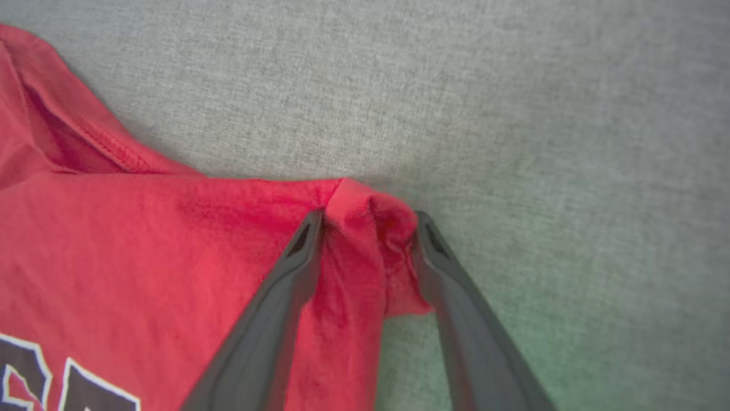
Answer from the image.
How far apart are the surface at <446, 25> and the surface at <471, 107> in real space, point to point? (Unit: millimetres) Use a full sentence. In the real scene, the surface at <446, 25> and the surface at <471, 107> are separated by 34 millimetres, point to point.
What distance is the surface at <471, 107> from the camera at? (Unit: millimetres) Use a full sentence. The surface at <471, 107> lies at roughly 109 millimetres from the camera.
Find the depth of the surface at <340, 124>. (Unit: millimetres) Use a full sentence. Looking through the camera, the surface at <340, 124> is about 124 millimetres away.
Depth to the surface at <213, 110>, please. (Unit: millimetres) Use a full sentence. The camera is separated from the surface at <213, 110> by 137 millimetres.
